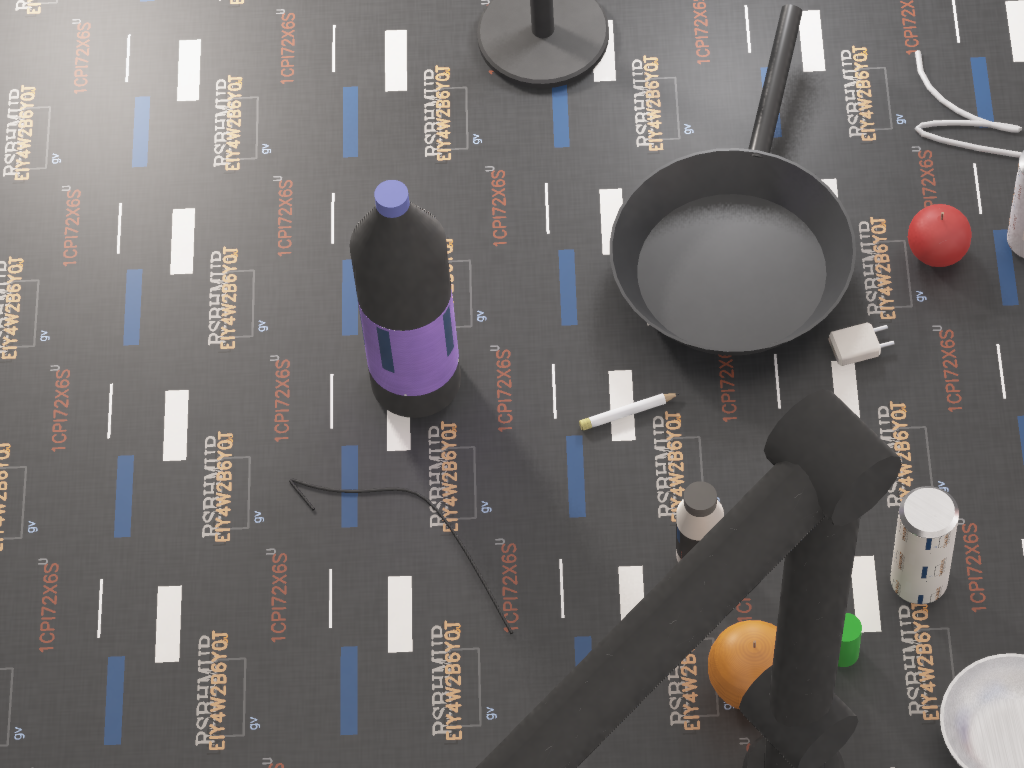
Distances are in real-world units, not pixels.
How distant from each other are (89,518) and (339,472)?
0.241 m

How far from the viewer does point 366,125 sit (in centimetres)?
315.1

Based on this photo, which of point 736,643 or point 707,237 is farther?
point 707,237

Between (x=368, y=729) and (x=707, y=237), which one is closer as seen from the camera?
(x=368, y=729)

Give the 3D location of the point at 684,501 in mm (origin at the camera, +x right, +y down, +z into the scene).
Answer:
(156, 106, 2780)

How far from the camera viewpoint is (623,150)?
3.121 metres

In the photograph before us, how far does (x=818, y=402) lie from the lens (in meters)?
2.255

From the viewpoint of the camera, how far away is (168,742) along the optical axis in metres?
2.794

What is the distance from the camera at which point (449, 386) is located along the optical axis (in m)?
2.948

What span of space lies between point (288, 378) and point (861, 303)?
56.4 centimetres

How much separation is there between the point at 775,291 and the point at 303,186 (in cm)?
49.1

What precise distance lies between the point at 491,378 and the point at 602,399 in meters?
0.110

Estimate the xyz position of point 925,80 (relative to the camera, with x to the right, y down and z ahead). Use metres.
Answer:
(0.422, -0.310, 3.144)

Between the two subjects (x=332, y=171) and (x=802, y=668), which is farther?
(x=332, y=171)

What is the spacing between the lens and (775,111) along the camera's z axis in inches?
121.10

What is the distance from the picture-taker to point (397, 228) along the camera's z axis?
2739mm

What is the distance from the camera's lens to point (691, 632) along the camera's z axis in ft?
7.378
